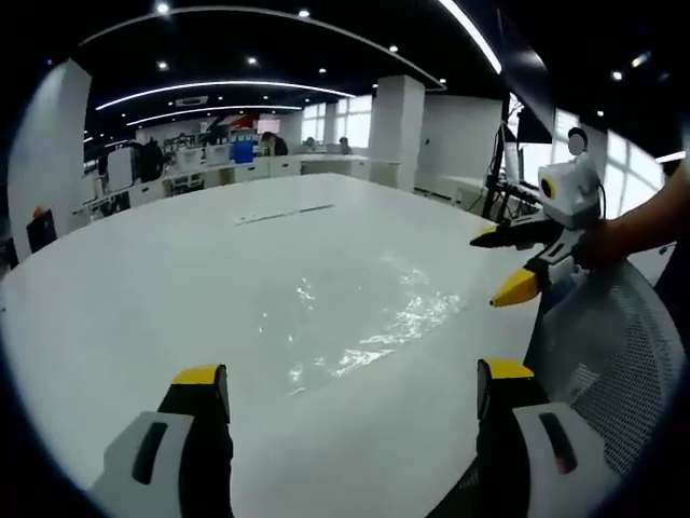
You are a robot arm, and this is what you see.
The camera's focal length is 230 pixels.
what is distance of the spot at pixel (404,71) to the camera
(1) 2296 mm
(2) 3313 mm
(2) 3313 mm
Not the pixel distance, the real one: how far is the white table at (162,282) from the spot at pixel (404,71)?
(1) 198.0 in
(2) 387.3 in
(1) 198.0 in
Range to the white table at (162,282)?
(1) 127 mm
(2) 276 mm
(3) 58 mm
(2) 276 mm
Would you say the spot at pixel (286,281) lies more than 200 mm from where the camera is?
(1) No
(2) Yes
(2) Yes
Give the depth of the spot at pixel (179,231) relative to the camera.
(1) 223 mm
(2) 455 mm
(2) 455 mm
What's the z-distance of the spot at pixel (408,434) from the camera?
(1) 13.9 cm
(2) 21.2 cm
(1) 13.9 cm
